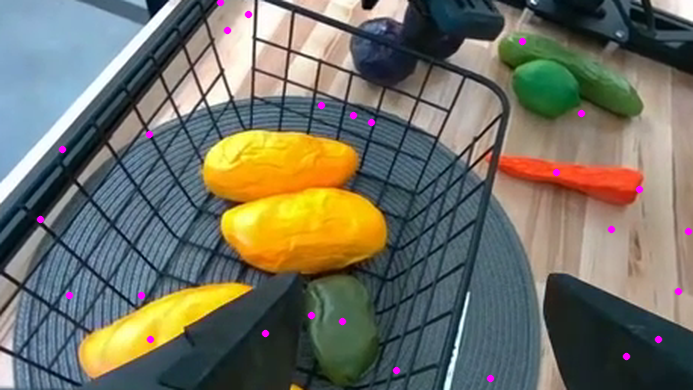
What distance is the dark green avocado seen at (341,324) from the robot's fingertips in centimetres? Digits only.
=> 21.0
